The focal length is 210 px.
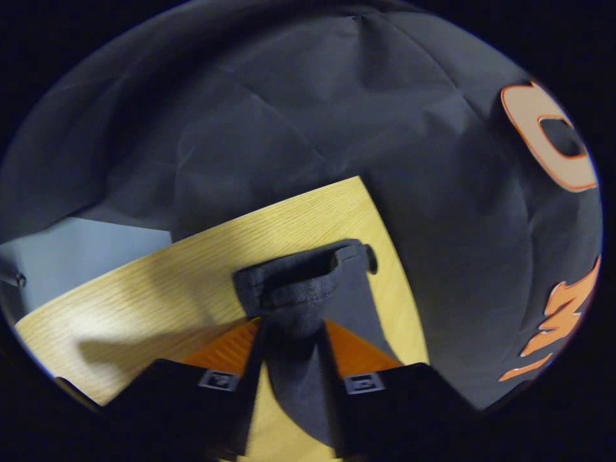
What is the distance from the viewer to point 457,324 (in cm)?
29.6

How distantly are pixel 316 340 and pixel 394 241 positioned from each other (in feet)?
0.971

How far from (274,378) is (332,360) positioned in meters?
0.071

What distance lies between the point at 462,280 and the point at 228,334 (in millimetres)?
359

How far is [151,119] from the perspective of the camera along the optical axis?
30.0 cm

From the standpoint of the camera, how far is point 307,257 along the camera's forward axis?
6.85 inches

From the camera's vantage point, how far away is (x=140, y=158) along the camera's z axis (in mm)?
366

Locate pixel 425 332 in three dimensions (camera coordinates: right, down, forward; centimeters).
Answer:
(27.7, 26.3, 36.5)

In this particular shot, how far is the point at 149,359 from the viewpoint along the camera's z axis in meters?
0.068

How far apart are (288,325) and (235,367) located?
0.199 feet

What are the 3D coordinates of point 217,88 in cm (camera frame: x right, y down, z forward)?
(-17.2, -32.4, 28.4)

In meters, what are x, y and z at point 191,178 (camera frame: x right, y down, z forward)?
(-0.293, -0.153, 0.445)

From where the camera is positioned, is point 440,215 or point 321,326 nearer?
point 321,326

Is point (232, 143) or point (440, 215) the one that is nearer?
point (440, 215)

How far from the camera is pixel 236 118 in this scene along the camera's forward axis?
13.64 inches

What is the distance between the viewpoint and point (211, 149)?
0.398 metres

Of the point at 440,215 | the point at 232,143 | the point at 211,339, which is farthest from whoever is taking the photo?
the point at 232,143

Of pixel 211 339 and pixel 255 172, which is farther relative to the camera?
pixel 255 172

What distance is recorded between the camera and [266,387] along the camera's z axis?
10.8 centimetres

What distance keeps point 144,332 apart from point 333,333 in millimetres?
117

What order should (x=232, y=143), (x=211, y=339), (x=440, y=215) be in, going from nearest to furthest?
(x=211, y=339)
(x=440, y=215)
(x=232, y=143)

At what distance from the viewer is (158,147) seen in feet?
1.176
